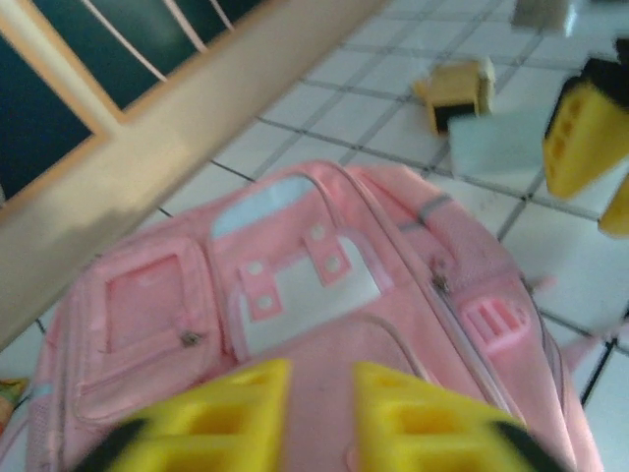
how far left or right do the fingers have to go to be in line with the bag at (326, 265)
right: 0.3 inches
Is the gripper going to be short of the bag at (326, 265) even after moving 5.1 inches in the direction it points? (Y/N)
Y
